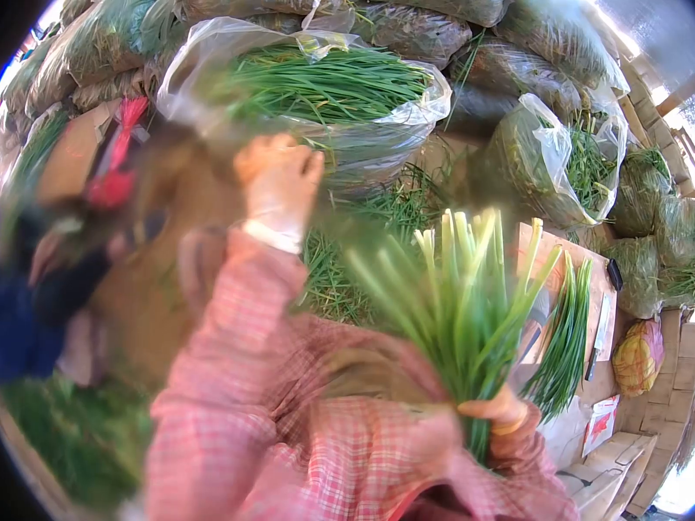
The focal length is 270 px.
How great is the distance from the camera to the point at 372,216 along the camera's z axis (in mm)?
774

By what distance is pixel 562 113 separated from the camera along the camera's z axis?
70.3cm

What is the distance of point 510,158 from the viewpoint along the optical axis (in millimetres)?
622

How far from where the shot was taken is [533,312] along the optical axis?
1.650 ft

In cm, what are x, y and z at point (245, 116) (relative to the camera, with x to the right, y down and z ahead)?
(-21.3, -29.0, 45.7)

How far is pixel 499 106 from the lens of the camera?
2.463 feet

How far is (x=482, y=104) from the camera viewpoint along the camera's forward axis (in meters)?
0.770

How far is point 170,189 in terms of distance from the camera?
2.483 feet

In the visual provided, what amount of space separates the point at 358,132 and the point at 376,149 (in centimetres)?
9.2

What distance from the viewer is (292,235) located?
0.809 ft

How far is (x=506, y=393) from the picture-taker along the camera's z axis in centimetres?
26.8

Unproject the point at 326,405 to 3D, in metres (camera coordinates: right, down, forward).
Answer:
(-0.027, 0.170, 0.281)

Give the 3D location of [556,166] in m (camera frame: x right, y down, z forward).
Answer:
(0.469, -0.218, 0.441)
